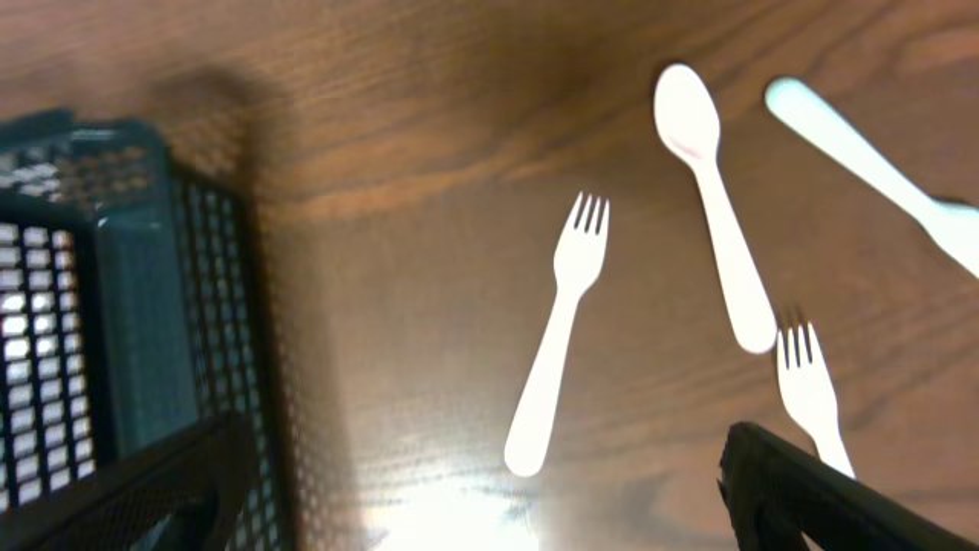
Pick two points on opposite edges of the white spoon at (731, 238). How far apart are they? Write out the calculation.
Actual size ≈ 16.5 cm
Edge pixels: (667, 67), (772, 346)
Size in pixels = √((772 − 667)² + (346 − 67)²) = 298 px
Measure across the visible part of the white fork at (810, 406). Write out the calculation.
Actual size ≈ 2.6 cm
Edge pixels: (787, 413), (836, 399)
Size in pixels = √((836 − 787)² + (413 − 399)²) = 51 px
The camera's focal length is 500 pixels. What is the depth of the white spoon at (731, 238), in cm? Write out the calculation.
Distance from the camera = focal length × actual size / size in pixels = 500 × 16.5 / 298 = 27.7 cm
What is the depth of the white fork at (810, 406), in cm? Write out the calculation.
Distance from the camera = focal length × actual size / size in pixels = 500 × 2.6 / 51 = 25.5 cm
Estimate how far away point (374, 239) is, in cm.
29.6
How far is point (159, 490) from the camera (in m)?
0.071
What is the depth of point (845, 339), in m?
0.265
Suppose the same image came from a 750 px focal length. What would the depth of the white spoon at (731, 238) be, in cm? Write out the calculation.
Distance from the camera = focal length × actual size / size in pixels = 750 × 16.5 / 298 = 41.5 cm
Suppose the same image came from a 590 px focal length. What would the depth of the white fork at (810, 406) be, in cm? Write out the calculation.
Distance from the camera = focal length × actual size / size in pixels = 590 × 2.6 / 51 = 30.1 cm
